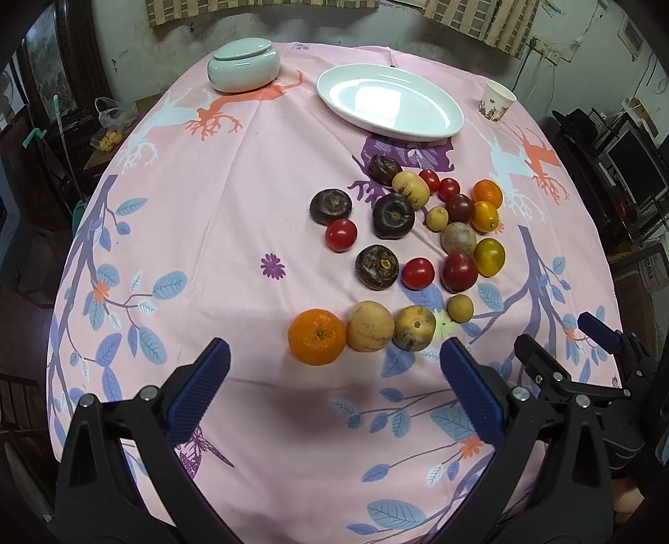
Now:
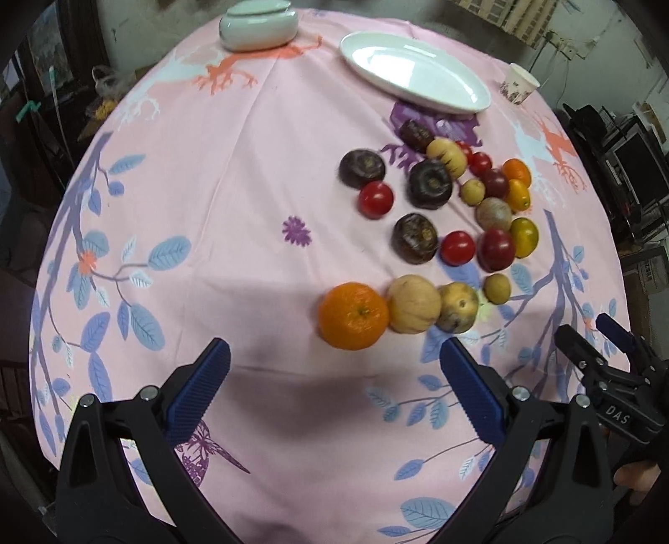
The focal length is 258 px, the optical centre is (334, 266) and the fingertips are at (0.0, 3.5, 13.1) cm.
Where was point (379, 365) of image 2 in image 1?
[343, 378]
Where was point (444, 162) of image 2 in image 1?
[405, 194]
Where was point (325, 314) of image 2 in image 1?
[291, 336]
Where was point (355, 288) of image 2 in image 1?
[317, 314]
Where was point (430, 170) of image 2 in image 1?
[392, 203]
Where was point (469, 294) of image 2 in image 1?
[424, 316]
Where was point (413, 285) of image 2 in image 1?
[366, 311]
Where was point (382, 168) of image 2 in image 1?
[348, 205]
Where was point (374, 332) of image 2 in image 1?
[331, 351]
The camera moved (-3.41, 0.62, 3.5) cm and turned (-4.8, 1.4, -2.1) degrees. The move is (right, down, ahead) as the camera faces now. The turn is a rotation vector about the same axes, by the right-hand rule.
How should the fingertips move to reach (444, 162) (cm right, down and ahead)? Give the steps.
Same point in image 1: (405, 194)
Lens distortion: too large to triangulate
Depth ≈ 22.0 cm
Right of the camera ≈ 10.7 cm
Down from the camera ≈ -10.1 cm
Offset = (right, down, depth) − fingertips = (10.7, -10.1, 22.0) − (0.0, 3.5, 13.1) = (10.7, -13.6, 8.9) cm
If I closed now, would that point be between the fingertips? no
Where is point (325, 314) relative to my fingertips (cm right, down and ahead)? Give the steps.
Same point in image 1: (291, 336)
Lens distortion: small
With the camera's turn undone = (291, 336) rotated by (4.8, -1.4, 2.1) degrees = (283, 312)
Disparity in x = 283 − 325 = -42 px
Pixels from centre = 283 − 334 = -51 px
Depth = (focal length × move right − pixels from centre × move ahead) ÷ disparity = (258 × (-3.41) − (-51) × 3.5) ÷ (-42) = (-879.78 − (-178.5)) ÷ (-42) = -701.28 ÷ (-42) = 16.7 cm
Right of the camera = (x − centre x) × depth ÷ focal length = (325 − 334) × 16.7 ÷ 258 = -0.6 cm
Down from the camera = (y − centre y) × depth ÷ focal length = (314 − 266) × 16.7 ÷ 258 = 3.1 cm
Offset = (right, down, depth) − fingertips = (-0.6, 3.1, 16.7) − (0.0, 3.5, 13.1) = (-0.6, -0.4, 3.6) cm
If I closed now, would that point be between the fingertips? no
